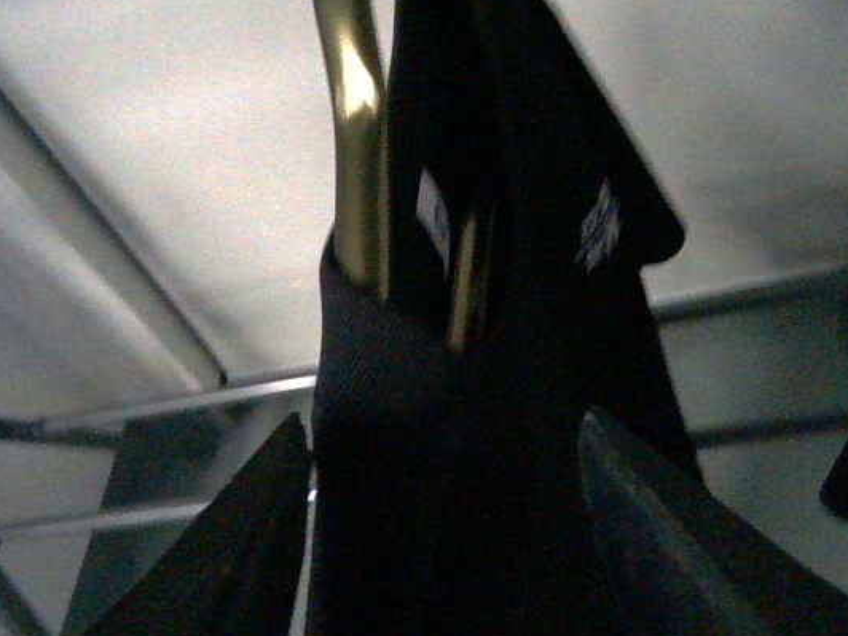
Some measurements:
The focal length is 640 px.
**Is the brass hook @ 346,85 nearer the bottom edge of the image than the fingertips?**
no

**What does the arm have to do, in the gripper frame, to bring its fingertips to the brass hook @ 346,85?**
left by 0.5in, up by 1.8in, forward by 1.0in

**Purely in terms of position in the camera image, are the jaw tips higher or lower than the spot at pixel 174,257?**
lower

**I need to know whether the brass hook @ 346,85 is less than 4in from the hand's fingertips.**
yes

